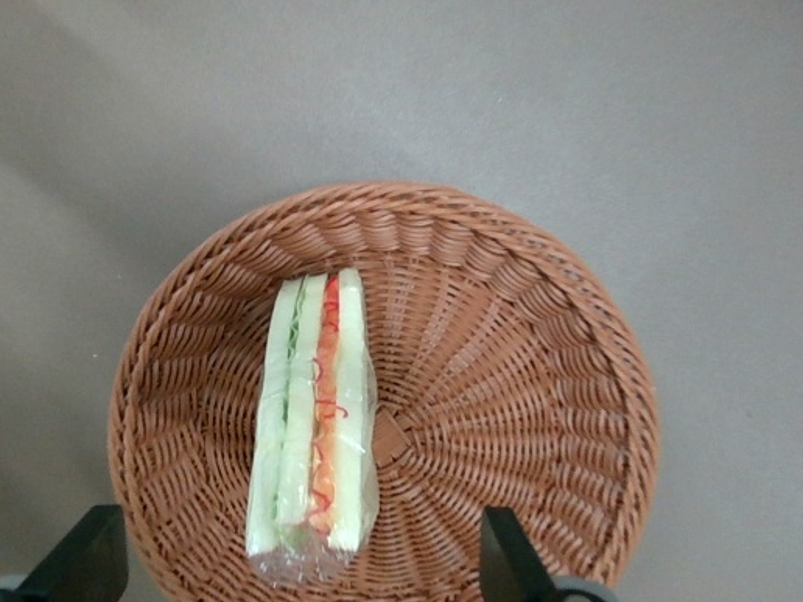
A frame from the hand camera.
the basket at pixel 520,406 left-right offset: Right: 11.1 centimeters
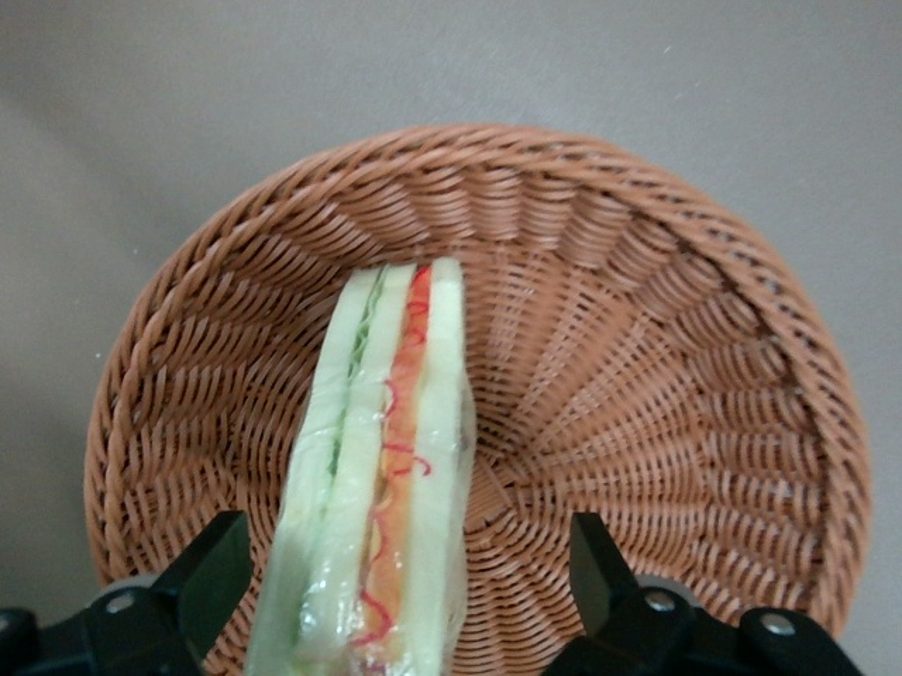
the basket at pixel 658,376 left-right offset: Right: 10.0 centimeters
